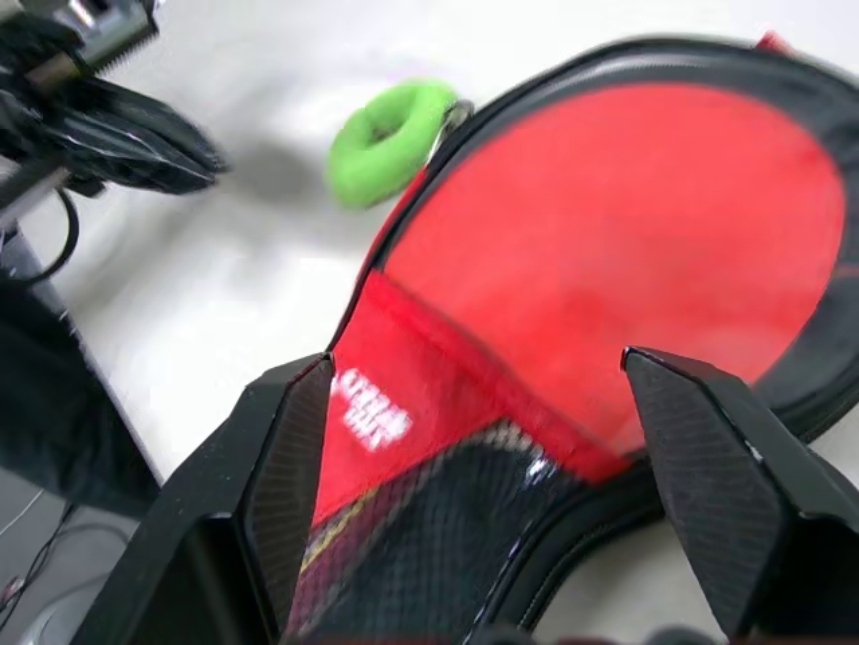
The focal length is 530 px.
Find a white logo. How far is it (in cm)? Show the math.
Location: (373, 419)
Edge pixels: (349, 426), (381, 394)
Size in pixels = sqrt((381 - 349)**2 + (426 - 394)**2) = 45 px
Real size ~ 1.5 cm
Depth = focal length * real size / size in pixels = 530 * 1.5 / 45 = 17.7 cm
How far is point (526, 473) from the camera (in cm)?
14.2
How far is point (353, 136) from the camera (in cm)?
26.0
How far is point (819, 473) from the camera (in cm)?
6.3
